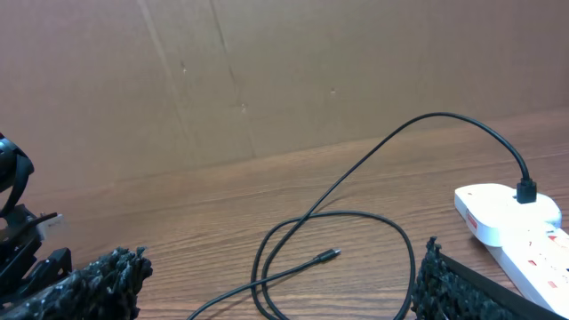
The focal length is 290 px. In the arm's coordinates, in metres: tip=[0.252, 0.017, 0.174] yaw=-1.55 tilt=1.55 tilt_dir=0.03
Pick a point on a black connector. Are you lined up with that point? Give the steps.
Black connector: pixel (526, 194)
Spot straight below the gripper: below the picture
Gap right in the picture ~ 0.200 m
Gap up in the picture ~ 0.152 m
Picture right, in the arm's axes = (cos(yaw), sin(yaw)) = (cos(-1.55), sin(-1.55)) = (0.021, -1.000)
Picture up, in the arm's axes = (-sin(yaw), cos(yaw)) = (1.000, 0.021)
Move = gap right * picture right + gap up * picture up = 0.200 * (0.021, -1.000) + 0.152 * (1.000, 0.021) = (0.156, -0.197) m
New position = tip + move = (0.252, 0.017) + (0.156, -0.197) = (0.408, -0.180) m
Distance to move = sqrt(0.156**2 + (-0.197)**2) = 0.251 m
Lined up (within 0.02 m)? 0.251 >= 0.02, so no
